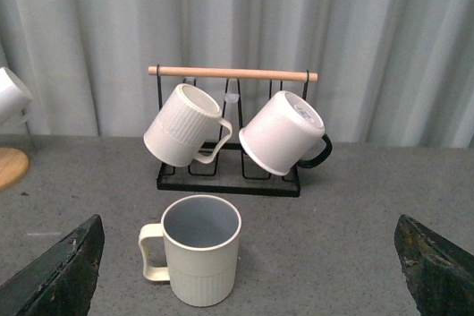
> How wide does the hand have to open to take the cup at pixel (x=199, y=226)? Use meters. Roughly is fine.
Something like 0.10 m.
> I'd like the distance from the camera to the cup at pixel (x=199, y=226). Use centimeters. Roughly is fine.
43 cm.
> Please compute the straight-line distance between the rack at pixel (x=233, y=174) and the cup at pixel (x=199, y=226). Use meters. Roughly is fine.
Somewhere around 0.19 m.
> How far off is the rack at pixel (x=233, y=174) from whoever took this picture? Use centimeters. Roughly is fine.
Around 60 cm.
